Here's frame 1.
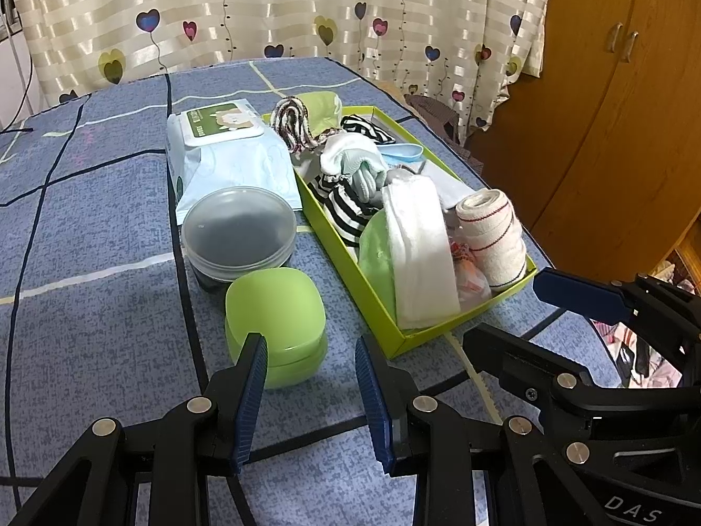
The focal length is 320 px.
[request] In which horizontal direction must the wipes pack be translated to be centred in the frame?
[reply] right
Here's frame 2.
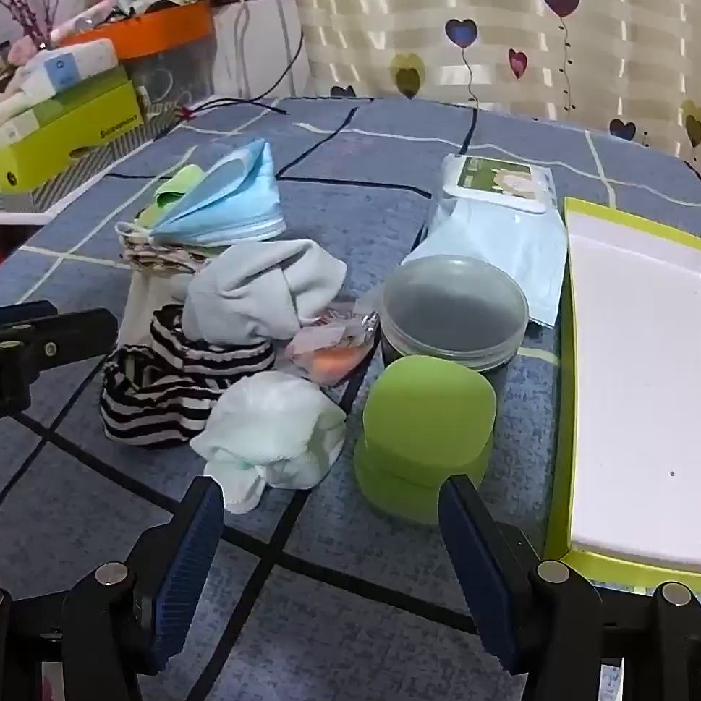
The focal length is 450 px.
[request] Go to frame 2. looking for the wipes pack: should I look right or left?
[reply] right
